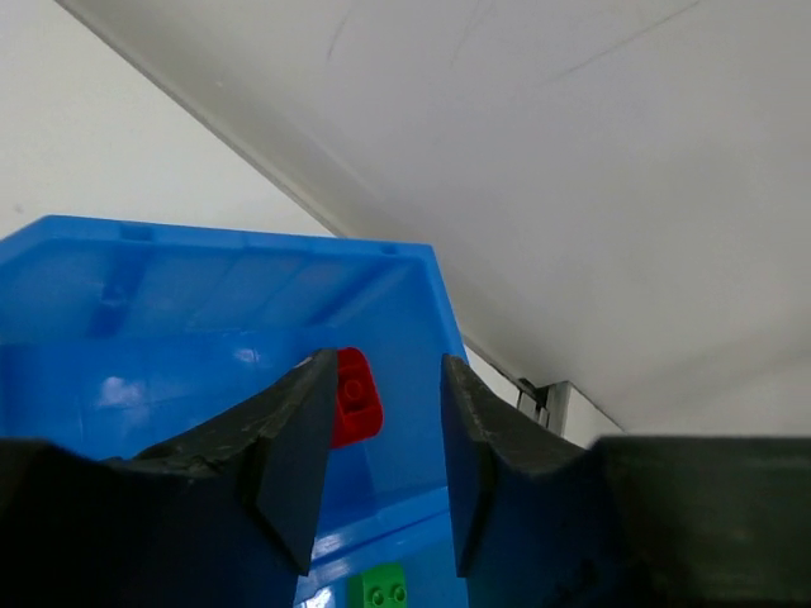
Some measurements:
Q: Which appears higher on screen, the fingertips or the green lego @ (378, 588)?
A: The fingertips
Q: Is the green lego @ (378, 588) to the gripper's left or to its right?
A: Left
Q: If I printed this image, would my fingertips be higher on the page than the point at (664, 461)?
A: Yes
